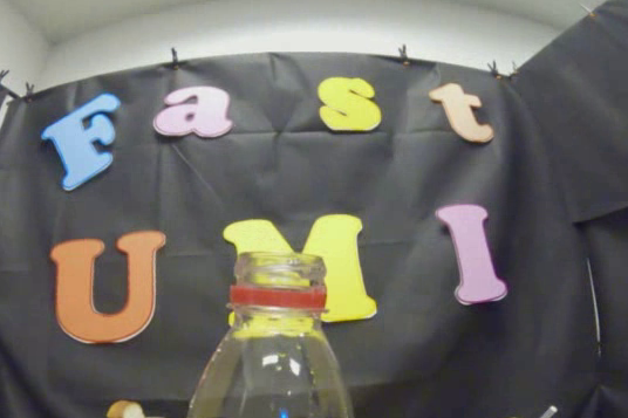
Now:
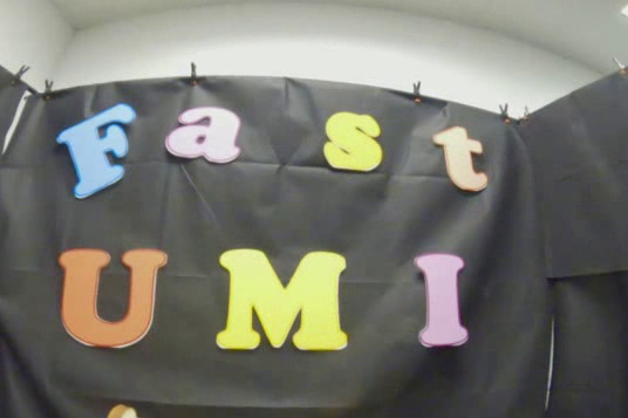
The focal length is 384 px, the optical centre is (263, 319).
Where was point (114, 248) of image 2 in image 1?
[107, 235]
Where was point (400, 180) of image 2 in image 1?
[404, 138]
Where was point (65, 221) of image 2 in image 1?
[54, 216]
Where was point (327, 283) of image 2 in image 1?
[344, 247]
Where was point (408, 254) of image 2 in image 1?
[427, 209]
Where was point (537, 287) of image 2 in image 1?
[565, 234]
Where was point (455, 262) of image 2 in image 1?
[478, 212]
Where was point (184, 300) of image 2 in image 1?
[188, 281]
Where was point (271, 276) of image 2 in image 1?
[282, 246]
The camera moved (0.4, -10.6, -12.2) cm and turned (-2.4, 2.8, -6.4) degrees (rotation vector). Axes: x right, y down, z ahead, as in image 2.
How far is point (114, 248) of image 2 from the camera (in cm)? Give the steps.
Same point in image 1: (107, 235)
Lens distortion: too large to triangulate
Depth by eye ~ 100.4 cm
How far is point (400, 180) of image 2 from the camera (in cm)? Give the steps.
Same point in image 1: (404, 138)
Lens distortion: too large to triangulate
Depth by eye ~ 105.3 cm
